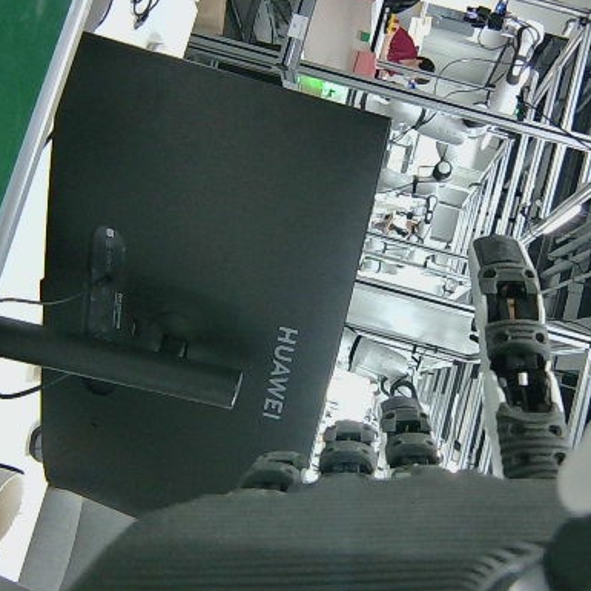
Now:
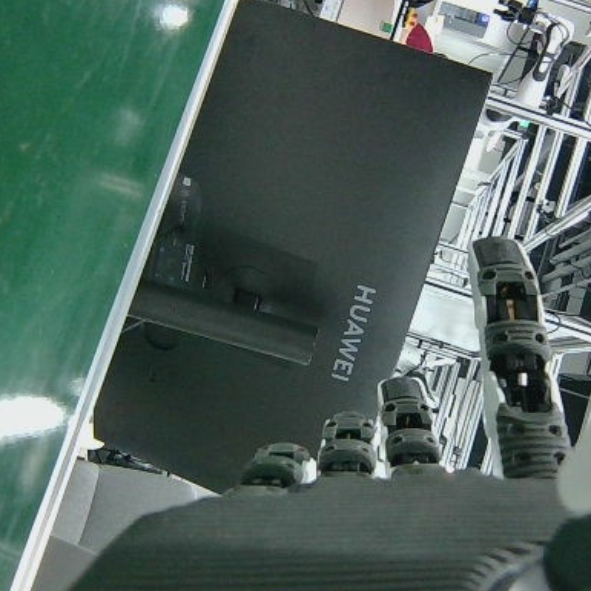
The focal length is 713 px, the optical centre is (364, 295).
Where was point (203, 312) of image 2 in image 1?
[125, 363]
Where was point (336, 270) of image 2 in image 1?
[259, 313]
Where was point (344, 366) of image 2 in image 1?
[274, 404]
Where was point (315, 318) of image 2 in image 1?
[241, 361]
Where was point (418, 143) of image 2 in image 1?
[325, 188]
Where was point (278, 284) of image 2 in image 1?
[205, 328]
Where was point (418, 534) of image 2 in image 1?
on the gripper
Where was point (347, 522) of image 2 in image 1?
on the gripper
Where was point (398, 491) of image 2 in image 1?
on the gripper
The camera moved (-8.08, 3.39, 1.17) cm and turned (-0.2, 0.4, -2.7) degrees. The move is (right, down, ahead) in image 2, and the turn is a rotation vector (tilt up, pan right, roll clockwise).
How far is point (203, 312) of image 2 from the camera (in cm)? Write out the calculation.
Same point in image 1: (125, 363)
Lens distortion: small
Without the rotation = (125, 363) rotated by (0.2, -0.4, 2.7) degrees = (117, 349)
Shift in x = 117 − 203 = -86 px
Pixels from centre = 117 − 364 = -247 px
Depth = (focal length × move right − pixels from centre × move ahead) ÷ shift = (713 × (-8.08) − (-247) × 1.17) ÷ (-86) = (-5761.04 − (-288.99)) ÷ (-86) = -5472.05 ÷ (-86) = 63.6 cm
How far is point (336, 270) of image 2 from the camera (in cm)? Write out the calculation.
Same point in image 1: (259, 313)
Lens distortion: small
Without the rotation = (259, 313) rotated by (0.2, -0.4, 2.7) degrees = (253, 305)
Shift in x = 253 − 336 = -83 px
Pixels from centre = 253 − 364 = -111 px
Depth = (focal length × move right − pixels from centre × move ahead) ÷ shift = (713 × (-8.08) − (-111) × 1.17) ÷ (-83) = (-5761.04 − (-129.87)) ÷ (-83) = -5631.17 ÷ (-83) = 67.8 cm
